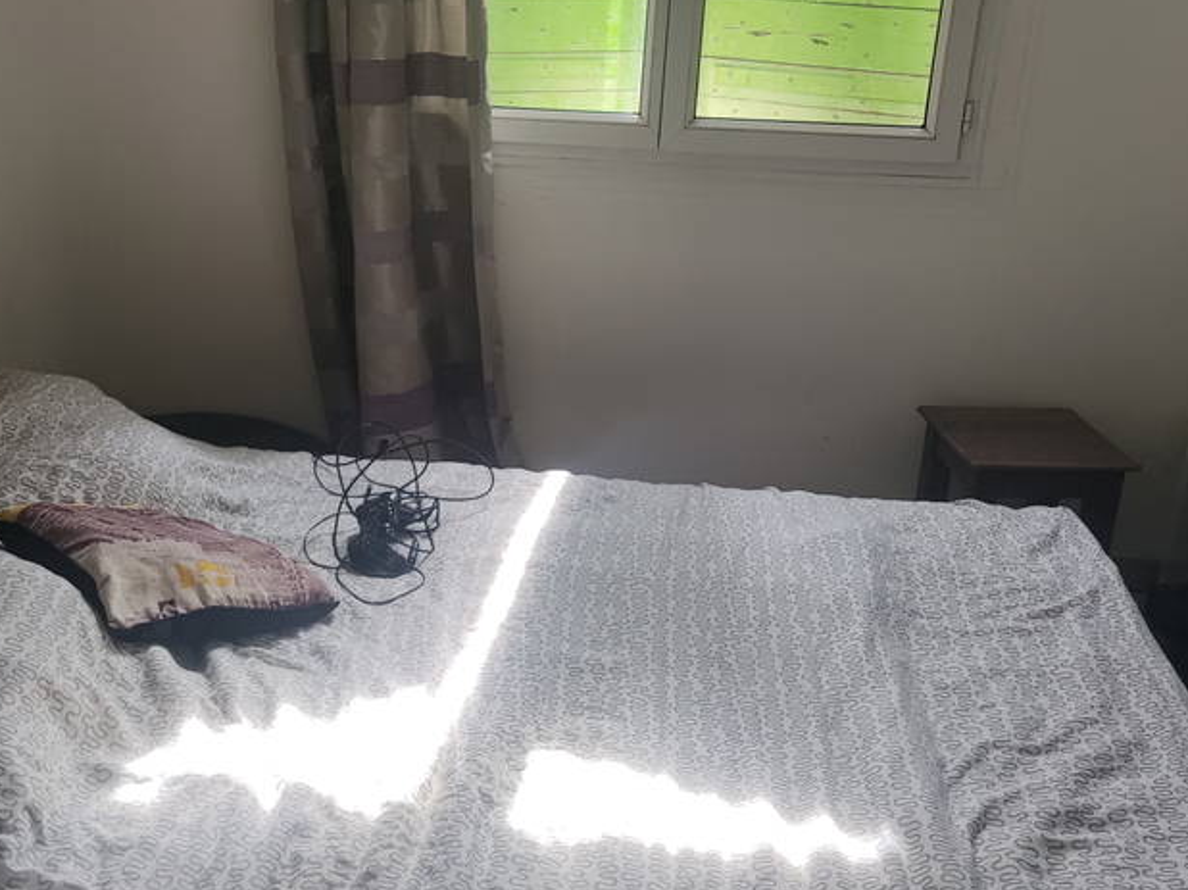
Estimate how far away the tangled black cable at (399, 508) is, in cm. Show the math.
Opposite edges: (313, 479), (496, 479)
Actual span ≈ 29.3 cm
Span in the image = 496 − 313 = 183 px
Focal length ≈ 1520 px
Depth = focal length × actual span ÷ span in the image = 1520 × 29.3 ÷ 183 = 243.4 cm
